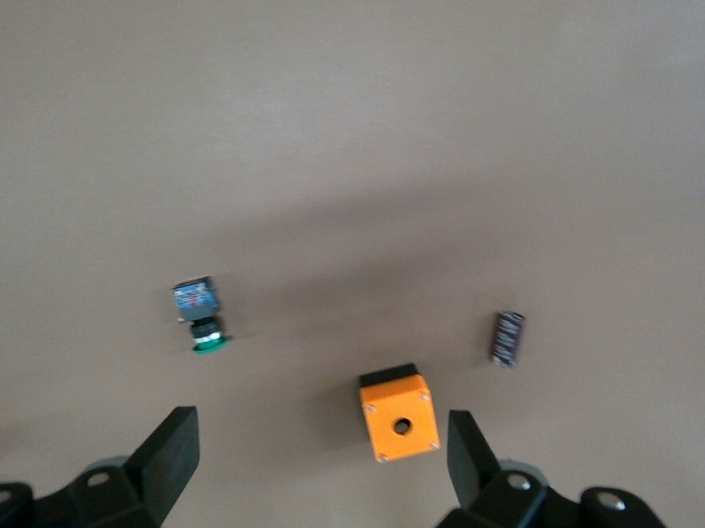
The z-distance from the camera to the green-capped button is 18.1in.
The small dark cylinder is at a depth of 19.6in.
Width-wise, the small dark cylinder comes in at 1.4in.
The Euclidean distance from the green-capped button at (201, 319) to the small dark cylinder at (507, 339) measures 13.7in.
